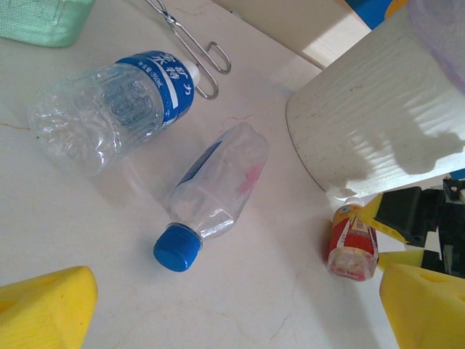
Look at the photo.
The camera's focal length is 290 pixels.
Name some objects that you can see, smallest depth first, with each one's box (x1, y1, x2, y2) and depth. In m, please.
1. clear plastic bottle: [29, 51, 199, 176]; 0.168 m
2. green basket: [0, 0, 95, 47]; 0.215 m
3. clear plastic bottle: [154, 123, 269, 272]; 0.226 m
4. white trash bin: [287, 7, 465, 198]; 0.359 m

